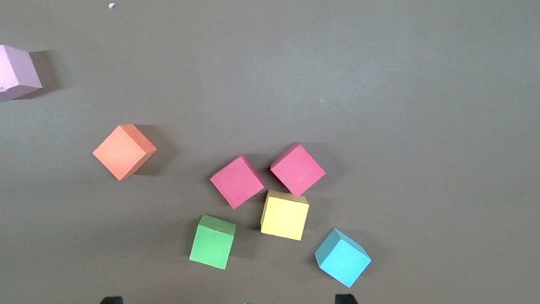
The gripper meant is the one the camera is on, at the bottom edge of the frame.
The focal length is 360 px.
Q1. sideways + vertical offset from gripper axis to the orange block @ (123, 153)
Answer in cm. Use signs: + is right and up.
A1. -18.2, 4.0

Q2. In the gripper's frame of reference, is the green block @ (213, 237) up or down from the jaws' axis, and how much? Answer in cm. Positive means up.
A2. -9.3

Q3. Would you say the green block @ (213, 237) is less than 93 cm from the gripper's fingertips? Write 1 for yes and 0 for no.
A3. 1

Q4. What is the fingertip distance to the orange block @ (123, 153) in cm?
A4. 42.7

